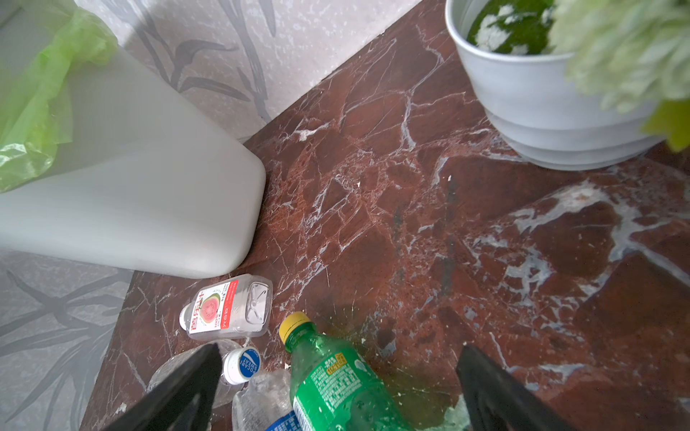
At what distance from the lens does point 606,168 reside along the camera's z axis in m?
0.160

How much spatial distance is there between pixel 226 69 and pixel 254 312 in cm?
41.6

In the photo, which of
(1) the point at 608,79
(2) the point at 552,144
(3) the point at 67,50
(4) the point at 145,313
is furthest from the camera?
(4) the point at 145,313

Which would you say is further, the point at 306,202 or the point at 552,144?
the point at 306,202

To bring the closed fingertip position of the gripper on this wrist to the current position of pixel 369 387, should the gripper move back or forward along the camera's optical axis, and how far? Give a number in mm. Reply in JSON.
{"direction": "forward", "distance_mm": 70}

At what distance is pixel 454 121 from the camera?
0.793 feet

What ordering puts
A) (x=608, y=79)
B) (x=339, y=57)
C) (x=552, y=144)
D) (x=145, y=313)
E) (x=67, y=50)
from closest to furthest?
(x=608, y=79) < (x=552, y=144) < (x=67, y=50) < (x=339, y=57) < (x=145, y=313)

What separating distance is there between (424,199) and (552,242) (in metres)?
0.097

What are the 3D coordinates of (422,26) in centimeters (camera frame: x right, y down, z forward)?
(11.4, -23.7, 32.1)

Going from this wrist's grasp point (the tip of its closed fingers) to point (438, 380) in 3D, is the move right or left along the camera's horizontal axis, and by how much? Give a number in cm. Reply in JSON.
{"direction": "right", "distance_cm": 7.5}

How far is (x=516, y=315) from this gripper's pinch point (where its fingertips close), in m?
0.139

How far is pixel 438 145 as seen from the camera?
24.3cm

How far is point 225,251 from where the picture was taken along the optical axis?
339 mm

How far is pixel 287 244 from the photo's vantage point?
0.331 m

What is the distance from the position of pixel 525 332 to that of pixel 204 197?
0.346m

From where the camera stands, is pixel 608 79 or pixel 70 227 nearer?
pixel 608 79

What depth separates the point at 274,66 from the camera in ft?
1.479

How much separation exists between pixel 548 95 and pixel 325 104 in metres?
0.333

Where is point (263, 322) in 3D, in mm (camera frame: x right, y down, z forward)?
(-85, 116, 287)

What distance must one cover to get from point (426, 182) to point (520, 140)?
88mm

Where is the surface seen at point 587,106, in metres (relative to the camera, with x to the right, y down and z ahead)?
(0.111, -0.046, 0.107)

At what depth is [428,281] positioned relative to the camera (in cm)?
20.3

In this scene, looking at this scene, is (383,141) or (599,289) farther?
(383,141)

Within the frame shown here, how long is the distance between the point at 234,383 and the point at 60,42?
330mm

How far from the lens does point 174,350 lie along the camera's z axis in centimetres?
41.3

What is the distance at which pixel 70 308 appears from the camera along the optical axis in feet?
2.085

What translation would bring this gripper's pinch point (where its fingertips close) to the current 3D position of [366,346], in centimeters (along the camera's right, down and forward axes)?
(2.8, 5.7, 12.2)
